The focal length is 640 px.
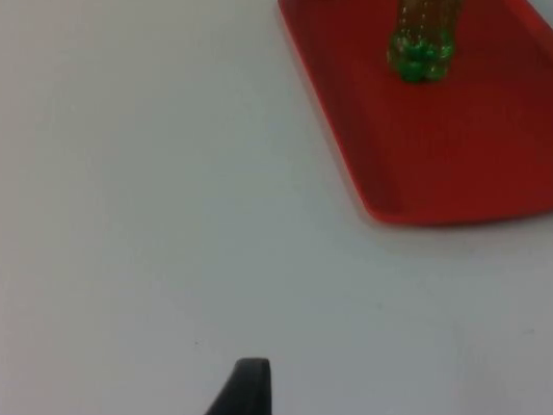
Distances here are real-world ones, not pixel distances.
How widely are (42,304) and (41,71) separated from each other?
27.6 centimetres

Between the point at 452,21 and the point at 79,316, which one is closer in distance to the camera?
the point at 79,316

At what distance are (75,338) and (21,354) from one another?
0.117ft

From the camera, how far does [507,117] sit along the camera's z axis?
58.1cm

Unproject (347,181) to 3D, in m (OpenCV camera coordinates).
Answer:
(0.060, -0.022, 0.535)

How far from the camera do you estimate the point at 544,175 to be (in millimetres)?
533

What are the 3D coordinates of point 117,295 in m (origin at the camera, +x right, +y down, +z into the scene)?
(-0.115, 0.064, 0.465)

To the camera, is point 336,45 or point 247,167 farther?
point 336,45

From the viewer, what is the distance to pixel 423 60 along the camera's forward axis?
23.33 inches

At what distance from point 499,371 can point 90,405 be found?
26.7 cm

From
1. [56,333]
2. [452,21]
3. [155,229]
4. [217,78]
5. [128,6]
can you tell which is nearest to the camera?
[56,333]

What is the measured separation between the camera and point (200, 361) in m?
0.429

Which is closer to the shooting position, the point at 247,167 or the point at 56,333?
the point at 56,333

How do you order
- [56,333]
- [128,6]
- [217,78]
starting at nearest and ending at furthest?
[56,333], [217,78], [128,6]

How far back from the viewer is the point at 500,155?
0.549 meters

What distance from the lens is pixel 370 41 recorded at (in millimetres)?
662

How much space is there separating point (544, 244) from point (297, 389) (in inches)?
8.83

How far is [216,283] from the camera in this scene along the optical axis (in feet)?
1.542

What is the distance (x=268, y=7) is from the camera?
2.323ft

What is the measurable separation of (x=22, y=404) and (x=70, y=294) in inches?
3.30

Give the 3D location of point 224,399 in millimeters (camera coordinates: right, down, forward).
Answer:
(-8, 30, 97)

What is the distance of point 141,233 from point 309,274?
0.136 metres

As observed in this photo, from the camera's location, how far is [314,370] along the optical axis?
1.386 ft
